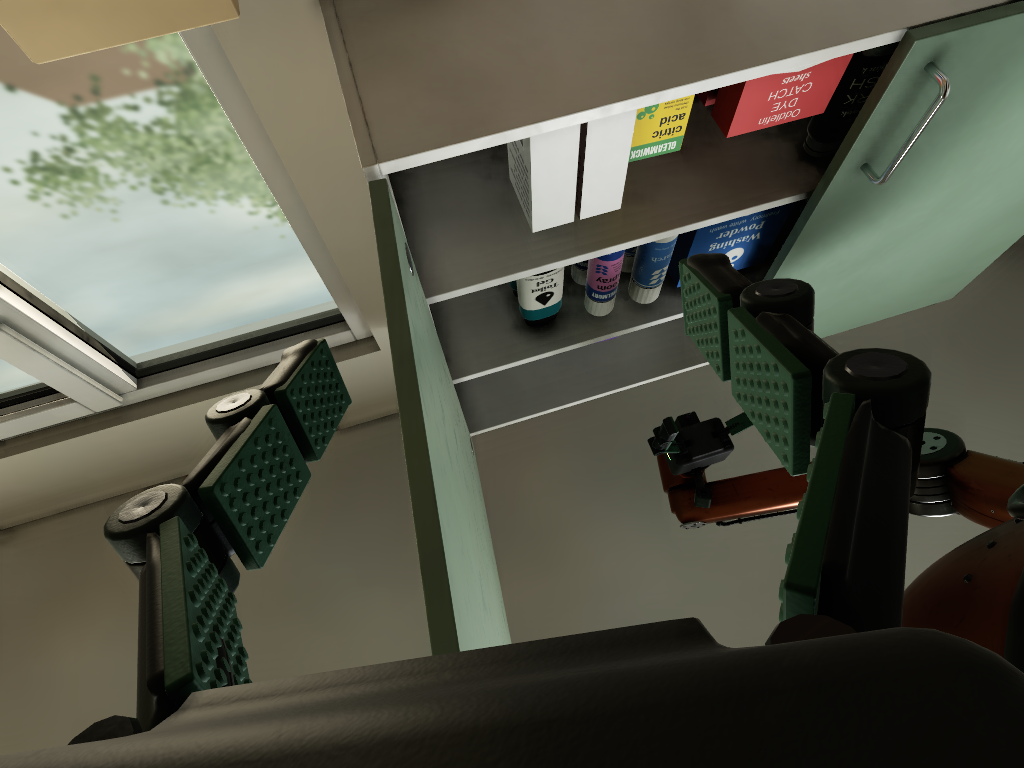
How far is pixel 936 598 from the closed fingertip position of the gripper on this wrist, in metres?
0.440

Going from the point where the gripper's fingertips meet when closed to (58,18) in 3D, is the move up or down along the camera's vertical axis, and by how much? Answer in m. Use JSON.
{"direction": "up", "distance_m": 0.090}

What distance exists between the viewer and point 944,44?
602mm

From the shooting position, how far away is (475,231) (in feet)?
2.676

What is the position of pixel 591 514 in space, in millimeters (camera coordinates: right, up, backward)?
(212, -348, -1524)

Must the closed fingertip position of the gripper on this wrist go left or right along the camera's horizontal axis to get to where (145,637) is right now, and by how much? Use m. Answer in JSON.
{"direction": "left", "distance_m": 0.057}

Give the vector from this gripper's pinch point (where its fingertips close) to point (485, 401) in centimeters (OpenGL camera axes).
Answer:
(-5.5, -4.7, -105.6)

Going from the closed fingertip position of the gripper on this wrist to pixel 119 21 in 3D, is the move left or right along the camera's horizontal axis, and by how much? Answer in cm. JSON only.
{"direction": "left", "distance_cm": 10.8}

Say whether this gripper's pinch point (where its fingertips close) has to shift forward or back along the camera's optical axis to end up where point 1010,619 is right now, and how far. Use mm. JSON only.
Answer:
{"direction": "forward", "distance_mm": 162}

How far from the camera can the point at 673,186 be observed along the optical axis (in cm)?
83.4

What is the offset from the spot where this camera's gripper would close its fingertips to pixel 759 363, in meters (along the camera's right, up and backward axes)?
(0.054, -0.006, 0.051)

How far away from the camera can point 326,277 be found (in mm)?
1163

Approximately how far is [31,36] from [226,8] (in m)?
0.052

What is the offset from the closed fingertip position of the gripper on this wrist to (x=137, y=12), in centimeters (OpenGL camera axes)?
(-10.3, 9.4, 0.9)

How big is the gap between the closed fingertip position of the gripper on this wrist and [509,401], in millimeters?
1054

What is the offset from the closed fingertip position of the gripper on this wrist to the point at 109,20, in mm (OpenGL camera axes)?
(-111, 92, 10)

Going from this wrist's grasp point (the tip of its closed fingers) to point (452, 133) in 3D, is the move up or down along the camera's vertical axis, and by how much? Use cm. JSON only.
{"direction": "up", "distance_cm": 23.4}

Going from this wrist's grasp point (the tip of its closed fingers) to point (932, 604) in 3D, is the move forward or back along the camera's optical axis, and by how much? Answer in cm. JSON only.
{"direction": "forward", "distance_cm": 25.4}
